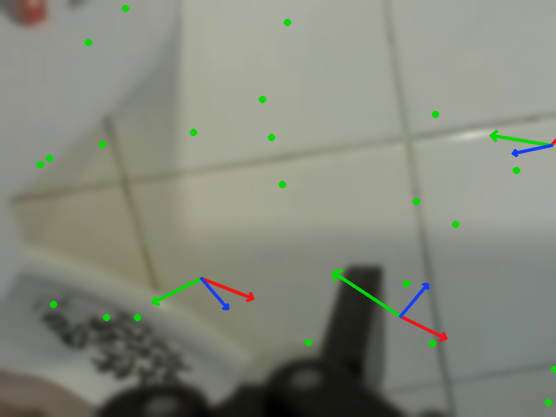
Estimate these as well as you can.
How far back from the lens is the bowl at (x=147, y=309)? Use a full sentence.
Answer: The z-distance from the camera to the bowl at (x=147, y=309) is 291 mm.
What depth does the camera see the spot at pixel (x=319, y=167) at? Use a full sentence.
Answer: The distance between the lens and the spot at pixel (x=319, y=167) is 336 mm.
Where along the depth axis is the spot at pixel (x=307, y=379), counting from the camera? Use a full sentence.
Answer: The range from the camera to the spot at pixel (x=307, y=379) is 115 mm.
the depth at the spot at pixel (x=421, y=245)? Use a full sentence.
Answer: Judging by eye, the spot at pixel (x=421, y=245) is 341 mm from the camera.
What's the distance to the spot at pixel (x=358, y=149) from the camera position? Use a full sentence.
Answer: The z-distance from the camera to the spot at pixel (x=358, y=149) is 332 mm.
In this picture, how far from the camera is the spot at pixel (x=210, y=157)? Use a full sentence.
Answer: Along the camera's viewing axis, the spot at pixel (x=210, y=157) is 340 mm out.
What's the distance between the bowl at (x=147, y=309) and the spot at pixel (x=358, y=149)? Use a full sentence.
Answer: From the bowl at (x=147, y=309) to the spot at pixel (x=358, y=149) it is 103 mm.
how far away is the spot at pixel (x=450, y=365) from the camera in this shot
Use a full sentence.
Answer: From the viewpoint of this photo, the spot at pixel (x=450, y=365) is 358 mm away.
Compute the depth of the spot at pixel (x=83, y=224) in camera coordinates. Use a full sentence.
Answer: From the lens, the spot at pixel (x=83, y=224) is about 354 mm away.
